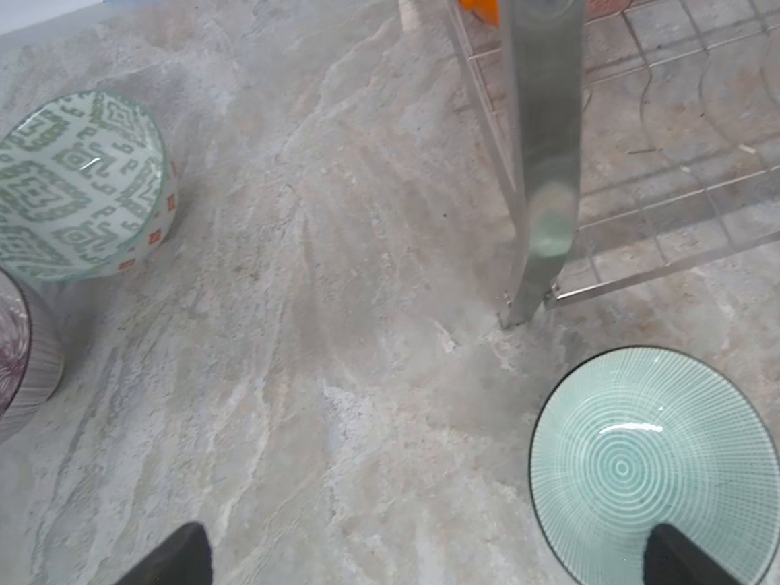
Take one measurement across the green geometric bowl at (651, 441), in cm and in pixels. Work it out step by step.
Physical span ≈ 11.6 cm
Opposite edges: (535, 514), (772, 442)
Span in pixels = √((772 - 535)² + (514 - 442)²) = 248 px
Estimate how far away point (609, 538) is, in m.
0.239
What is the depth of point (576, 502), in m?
0.246
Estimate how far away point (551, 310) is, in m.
0.292
